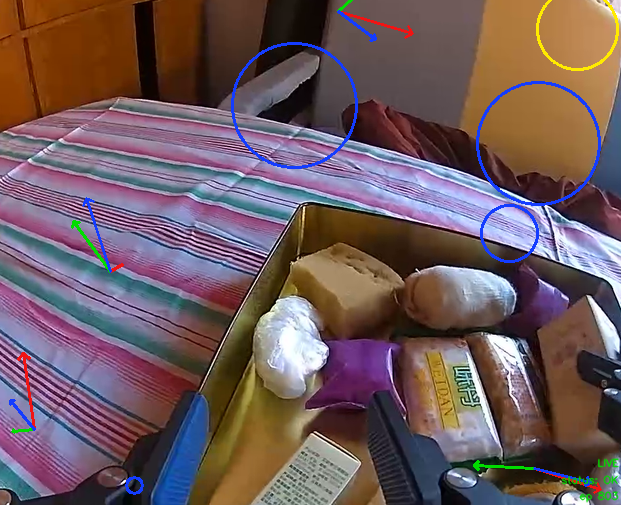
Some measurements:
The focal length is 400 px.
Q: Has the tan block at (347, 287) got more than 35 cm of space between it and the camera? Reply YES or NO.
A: NO
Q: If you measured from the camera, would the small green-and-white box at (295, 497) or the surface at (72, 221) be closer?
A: the small green-and-white box at (295, 497)
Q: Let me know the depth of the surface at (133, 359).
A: 24.0 cm
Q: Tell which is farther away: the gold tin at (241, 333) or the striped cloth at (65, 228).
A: the striped cloth
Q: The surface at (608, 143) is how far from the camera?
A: 77.1 cm
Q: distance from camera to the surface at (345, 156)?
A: 47.5 cm
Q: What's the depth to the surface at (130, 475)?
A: 7.0 cm
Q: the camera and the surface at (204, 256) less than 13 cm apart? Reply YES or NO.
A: NO
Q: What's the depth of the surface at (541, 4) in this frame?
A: 70.4 cm
